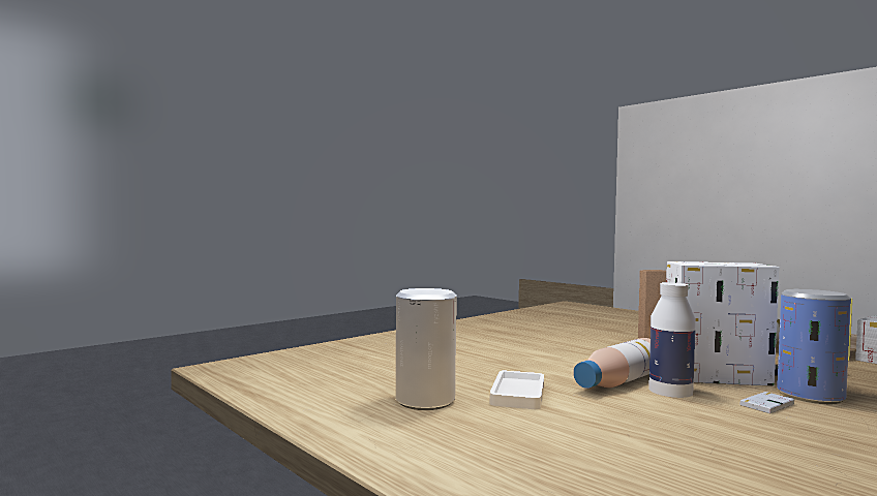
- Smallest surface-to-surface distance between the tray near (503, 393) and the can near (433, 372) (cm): 4
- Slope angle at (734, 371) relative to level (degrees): 90
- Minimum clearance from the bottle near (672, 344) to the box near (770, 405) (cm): 5
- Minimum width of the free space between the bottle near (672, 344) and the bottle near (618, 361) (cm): 1
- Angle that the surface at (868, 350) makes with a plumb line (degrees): 0
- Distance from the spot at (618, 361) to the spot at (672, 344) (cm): 6
